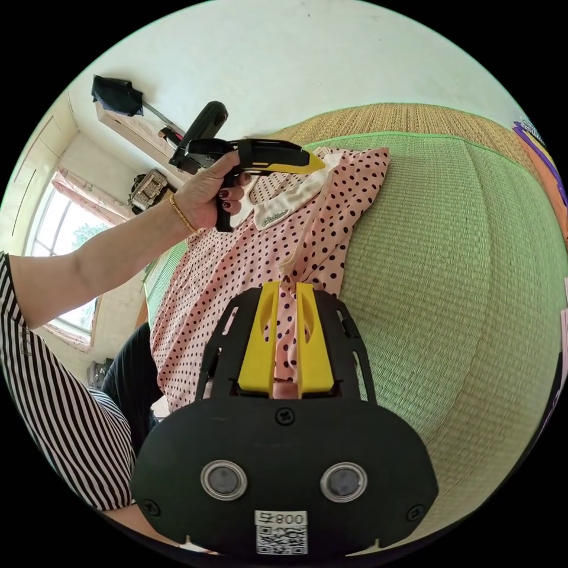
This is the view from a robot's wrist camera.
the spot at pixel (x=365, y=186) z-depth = 183 mm
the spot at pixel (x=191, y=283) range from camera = 376 mm
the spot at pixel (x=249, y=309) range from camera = 92 mm
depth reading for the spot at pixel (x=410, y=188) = 159 mm
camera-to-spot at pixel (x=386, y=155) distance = 173 mm
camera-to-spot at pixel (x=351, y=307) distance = 158 mm
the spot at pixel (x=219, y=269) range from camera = 295 mm
